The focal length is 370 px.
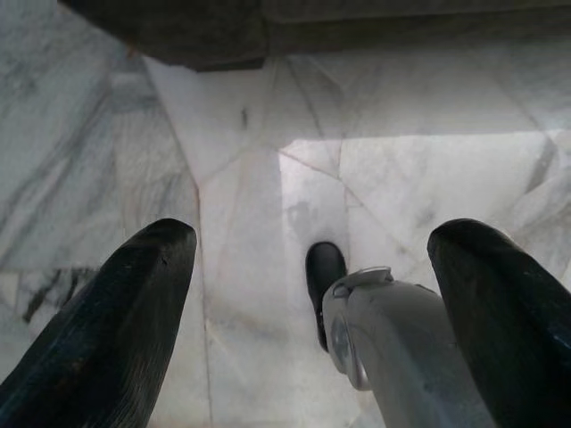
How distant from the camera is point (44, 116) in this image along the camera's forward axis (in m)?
0.650

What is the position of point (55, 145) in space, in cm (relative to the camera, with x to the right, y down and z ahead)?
(-42.0, -12.3, 65.0)

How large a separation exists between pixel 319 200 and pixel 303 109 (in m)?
0.161

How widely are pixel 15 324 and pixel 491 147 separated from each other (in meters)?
0.909

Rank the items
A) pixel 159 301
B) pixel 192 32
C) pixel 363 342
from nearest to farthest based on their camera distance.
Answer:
pixel 159 301 < pixel 363 342 < pixel 192 32

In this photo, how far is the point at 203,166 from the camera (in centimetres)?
63.9

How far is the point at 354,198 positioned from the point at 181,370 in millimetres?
438

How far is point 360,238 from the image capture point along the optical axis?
637 mm

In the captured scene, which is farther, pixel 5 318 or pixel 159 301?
pixel 5 318

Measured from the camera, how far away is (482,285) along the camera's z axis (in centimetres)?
7.6

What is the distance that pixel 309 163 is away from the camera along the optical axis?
63.6cm

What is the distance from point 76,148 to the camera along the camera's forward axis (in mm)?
648

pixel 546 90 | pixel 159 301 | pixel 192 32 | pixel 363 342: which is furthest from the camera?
pixel 546 90

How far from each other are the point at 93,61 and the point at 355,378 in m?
0.666

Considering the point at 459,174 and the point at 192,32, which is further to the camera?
the point at 459,174

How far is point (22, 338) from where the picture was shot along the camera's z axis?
2.174 ft

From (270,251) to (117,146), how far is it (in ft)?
1.081

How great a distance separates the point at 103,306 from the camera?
0.062 m

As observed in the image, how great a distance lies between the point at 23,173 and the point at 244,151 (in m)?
0.405

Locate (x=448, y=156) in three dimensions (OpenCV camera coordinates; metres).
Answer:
(0.276, -0.100, 0.632)

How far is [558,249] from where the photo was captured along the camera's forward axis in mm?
634

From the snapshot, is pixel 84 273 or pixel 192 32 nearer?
pixel 192 32

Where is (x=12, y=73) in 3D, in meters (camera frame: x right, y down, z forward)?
(-0.500, -0.254, 0.652)
